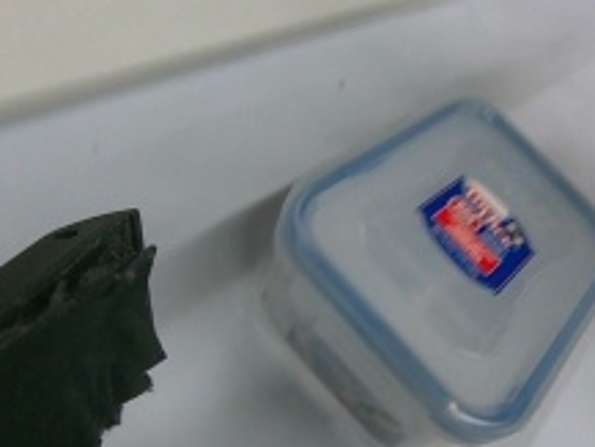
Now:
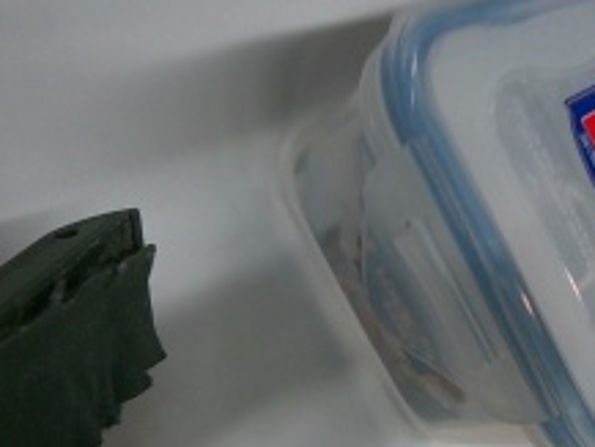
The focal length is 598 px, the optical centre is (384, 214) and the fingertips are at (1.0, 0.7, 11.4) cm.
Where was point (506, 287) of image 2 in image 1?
[385, 339]
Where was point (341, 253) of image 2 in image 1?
[300, 345]
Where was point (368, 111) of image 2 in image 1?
[280, 255]
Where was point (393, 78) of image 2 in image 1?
[287, 233]
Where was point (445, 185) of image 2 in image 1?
[330, 287]
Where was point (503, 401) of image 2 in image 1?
[407, 412]
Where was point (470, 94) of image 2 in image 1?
[343, 227]
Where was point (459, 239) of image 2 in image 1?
[347, 319]
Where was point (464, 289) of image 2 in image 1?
[359, 348]
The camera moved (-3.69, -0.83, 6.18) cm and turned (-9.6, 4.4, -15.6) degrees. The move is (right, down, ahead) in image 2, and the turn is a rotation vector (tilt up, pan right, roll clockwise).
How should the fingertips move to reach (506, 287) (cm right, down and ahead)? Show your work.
In image 1: (385, 339)
Lens distortion: small
Without the rotation = (385, 339) rotated by (9.6, -4.4, 15.6) degrees = (320, 228)
Parallax in x = 320 - 506 = -186 px
Pixels from centre = 320 - 384 = -64 px
Depth = (focal length * move right - pixels from centre * move ahead) / parallax = (598 * (-3.69) - (-64) * 6.18) / (-186) = (-2206.62 - (-395.52)) / (-186) = -1811.1 / (-186) = 9.7 cm
Right of the camera = (x - centre x) * depth / focal length = (506 - 384) * 9.7 / 598 = 2.0 cm
Down from the camera = (y - centre y) * depth / focal length = (287 - 214) * 9.7 / 598 = 1.2 cm
Offset = (right, down, depth) - fingertips = (2.0, 1.2, 9.7) - (1.0, 0.7, 11.4) = (1.0, 0.5, -1.7) cm
Would the fingertips close on that exact spot? yes
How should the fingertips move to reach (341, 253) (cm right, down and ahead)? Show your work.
In image 1: (300, 345)
Lens distortion: small
Without the rotation = (300, 345) rotated by (9.6, -4.4, 15.6) degrees = (236, 212)
Parallax in x = 236 - 341 = -105 px
Pixels from centre = 236 - 384 = -148 px
Depth = (focal length * move right - pixels from centre * move ahead) / parallax = (598 * (-3.69) - (-148) * 6.18) / (-105) = (-2206.62 - (-914.64)) / (-105) = -1291.98 / (-105) = 12.3 cm
Right of the camera = (x - centre x) * depth / focal length = (341 - 384) * 12.3 / 598 = -0.9 cm
Down from the camera = (y - centre y) * depth / focal length = (253 - 214) * 12.3 / 598 = 0.8 cm
Offset = (right, down, depth) - fingertips = (-0.9, 0.8, 12.3) - (1.0, 0.7, 11.4) = (-1.9, 0.1, 0.9) cm
Would the fingertips close on that exact spot? maybe
